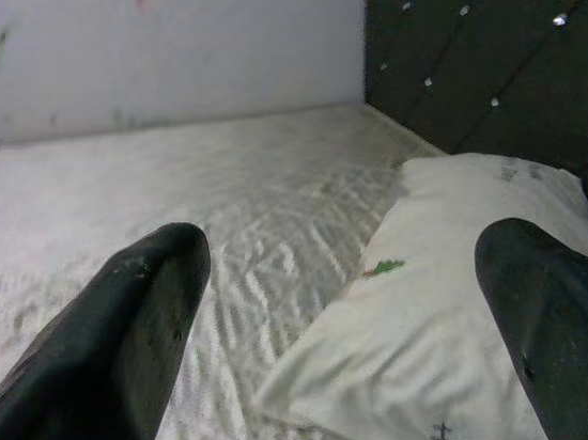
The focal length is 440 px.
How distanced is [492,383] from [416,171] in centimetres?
47.3

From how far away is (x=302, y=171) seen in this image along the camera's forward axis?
1.096m

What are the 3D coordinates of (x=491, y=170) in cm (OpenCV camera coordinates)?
(30.8, -7.8, 66.8)

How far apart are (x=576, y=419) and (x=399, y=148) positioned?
116.5cm

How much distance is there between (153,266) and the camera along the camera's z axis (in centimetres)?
7.7

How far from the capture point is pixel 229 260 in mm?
789

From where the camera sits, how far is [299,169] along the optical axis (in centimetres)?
111.0

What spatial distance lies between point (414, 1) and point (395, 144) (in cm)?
37.9

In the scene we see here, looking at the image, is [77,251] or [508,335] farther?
[77,251]

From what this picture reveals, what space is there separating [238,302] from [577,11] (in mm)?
731

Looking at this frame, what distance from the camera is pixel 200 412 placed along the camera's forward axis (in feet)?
1.722

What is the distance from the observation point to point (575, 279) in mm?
69

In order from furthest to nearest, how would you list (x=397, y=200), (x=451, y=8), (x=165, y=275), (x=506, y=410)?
(x=451, y=8) > (x=397, y=200) > (x=506, y=410) > (x=165, y=275)

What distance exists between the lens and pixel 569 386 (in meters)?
0.068

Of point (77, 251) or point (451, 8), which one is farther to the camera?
point (451, 8)

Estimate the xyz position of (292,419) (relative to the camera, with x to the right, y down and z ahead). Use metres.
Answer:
(-0.002, 0.229, 0.501)

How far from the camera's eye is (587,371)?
64mm

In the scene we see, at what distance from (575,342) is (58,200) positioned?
113.6 cm

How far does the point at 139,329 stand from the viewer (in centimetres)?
6.9

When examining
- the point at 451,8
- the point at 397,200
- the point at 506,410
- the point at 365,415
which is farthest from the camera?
the point at 451,8

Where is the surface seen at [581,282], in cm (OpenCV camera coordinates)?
(4.6, 1.0, 6.8)

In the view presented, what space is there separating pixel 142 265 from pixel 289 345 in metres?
0.555

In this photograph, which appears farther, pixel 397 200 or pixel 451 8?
pixel 451 8
